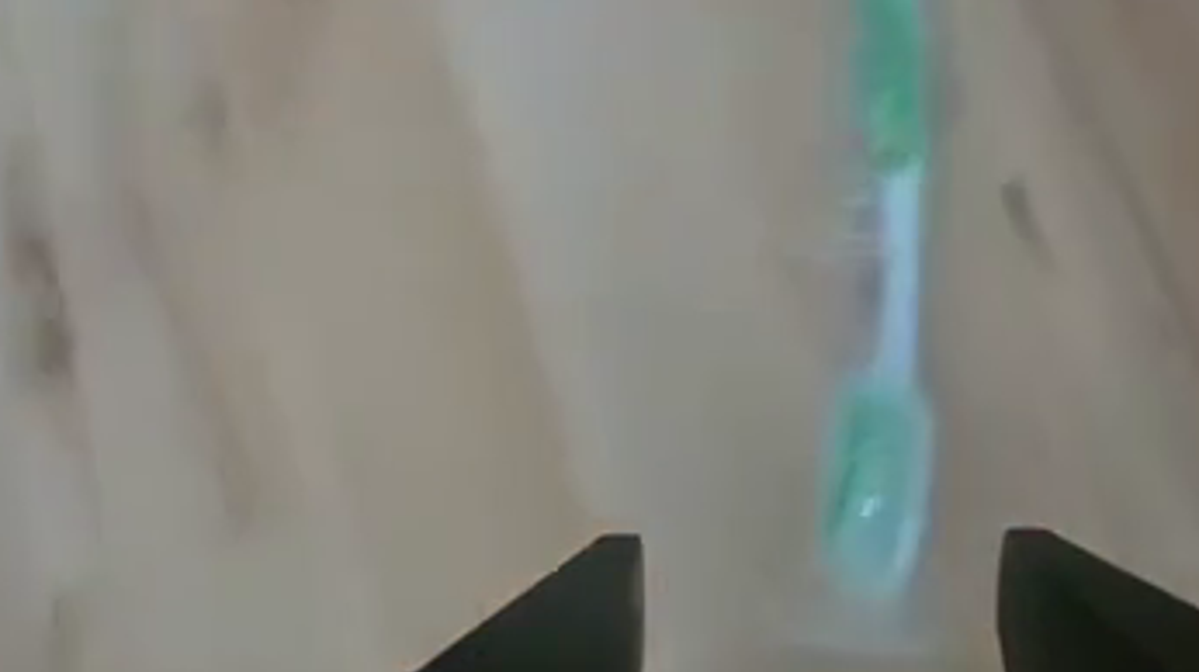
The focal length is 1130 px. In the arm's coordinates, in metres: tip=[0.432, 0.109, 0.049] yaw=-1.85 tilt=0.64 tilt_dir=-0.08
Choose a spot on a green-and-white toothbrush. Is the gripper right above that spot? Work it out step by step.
Green-and-white toothbrush: pixel (878, 483)
Where the gripper would land: (862, 613)
Offset right in the picture ≈ 0.003 m
Offset up in the picture ≈ 0.020 m
Picture right, in the arm's axes = (cos(yaw), sin(yaw)) = (cos(-1.85), sin(-1.85)) = (-0.276, -0.961)
Picture up, in the arm's axes = (-sin(yaw), cos(yaw)) = (0.961, -0.276)
Move = offset right × picture right + offset up × picture up = 0.003 × (-0.276, -0.961) + 0.020 × (0.961, -0.276) = (0.018, -0.008) m
Target = tip + move = (0.432, 0.109) + (0.018, -0.008) = (0.450, 0.101) m
Length of the move = √(0.018² + (-0.008)²) = 0.01970 m
Lined up (within 0.02 m)? 0.01970 < 0.02, so yes
